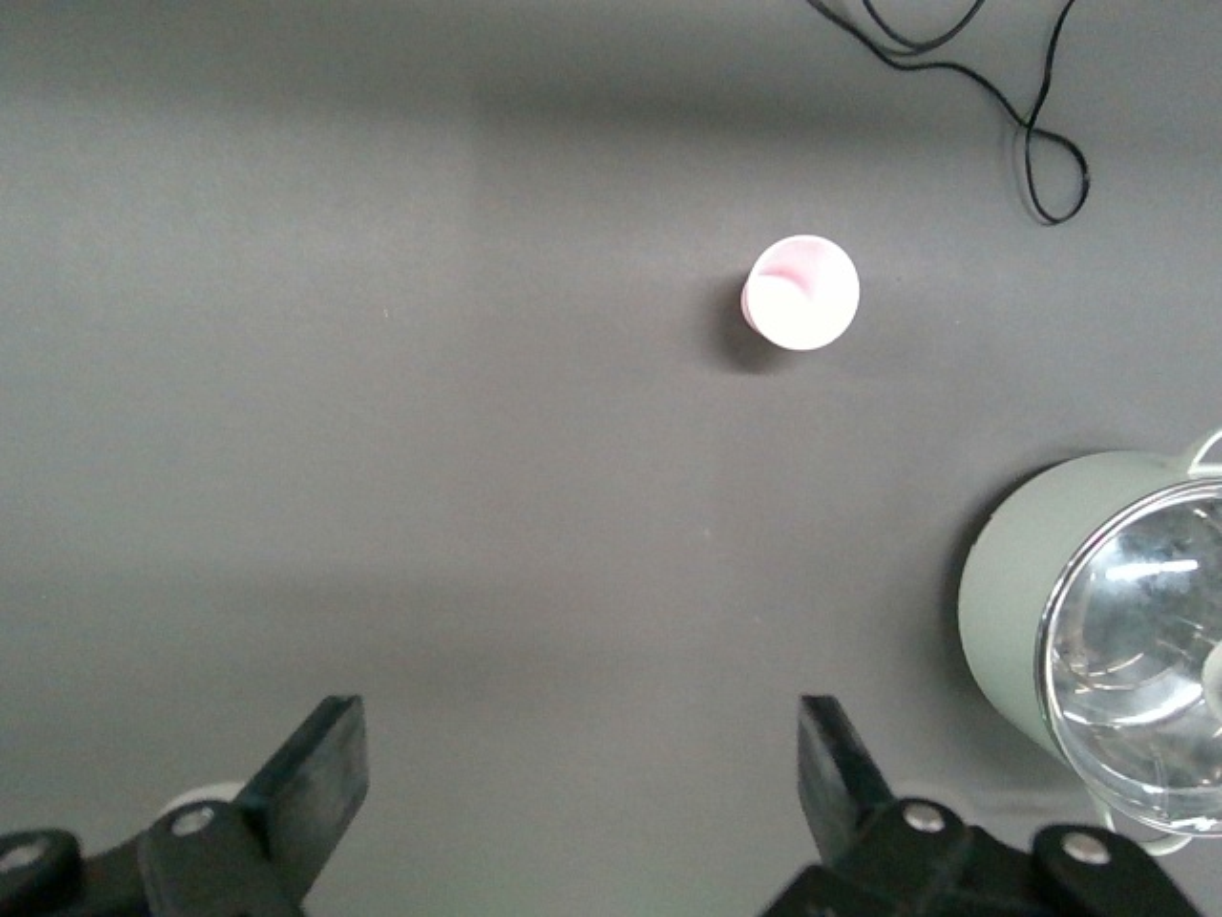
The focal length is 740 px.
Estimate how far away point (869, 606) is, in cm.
61.1
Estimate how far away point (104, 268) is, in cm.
57.1
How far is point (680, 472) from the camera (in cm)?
59.6
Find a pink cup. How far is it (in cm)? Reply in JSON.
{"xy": [804, 287], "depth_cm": 56.5}
